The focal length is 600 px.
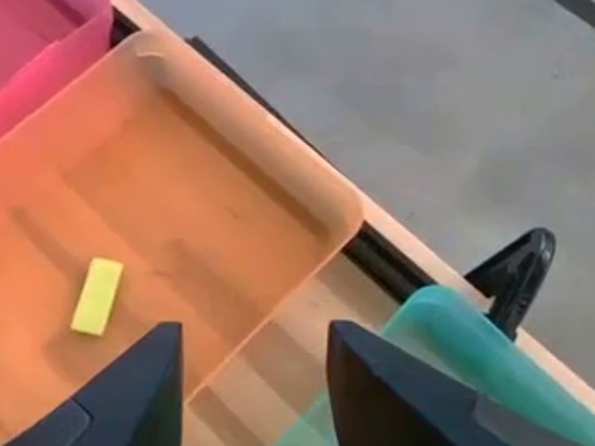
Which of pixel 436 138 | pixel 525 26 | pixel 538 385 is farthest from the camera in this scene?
pixel 525 26

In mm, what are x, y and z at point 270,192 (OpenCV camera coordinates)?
(-20, -21, 413)

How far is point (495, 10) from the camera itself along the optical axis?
166.2 centimetres

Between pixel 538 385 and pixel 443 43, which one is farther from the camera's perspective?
pixel 443 43

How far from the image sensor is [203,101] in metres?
0.404

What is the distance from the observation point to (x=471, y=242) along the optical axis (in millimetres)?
1398

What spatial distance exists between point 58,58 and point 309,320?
0.237 meters

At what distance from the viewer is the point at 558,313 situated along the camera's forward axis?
1.373 metres

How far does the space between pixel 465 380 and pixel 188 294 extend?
0.596 ft

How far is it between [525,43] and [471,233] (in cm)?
56.1

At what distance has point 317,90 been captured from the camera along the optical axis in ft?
4.854

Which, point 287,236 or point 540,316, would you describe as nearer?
point 287,236

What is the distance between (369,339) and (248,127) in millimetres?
305

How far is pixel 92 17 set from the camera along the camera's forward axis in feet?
1.367

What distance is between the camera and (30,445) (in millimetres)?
58

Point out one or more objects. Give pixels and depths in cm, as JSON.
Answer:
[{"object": "yellow eraser", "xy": [95, 298], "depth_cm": 36.1}]

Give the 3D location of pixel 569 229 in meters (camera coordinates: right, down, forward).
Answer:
(0.601, 0.017, 1.451)

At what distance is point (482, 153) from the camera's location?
58.59 inches
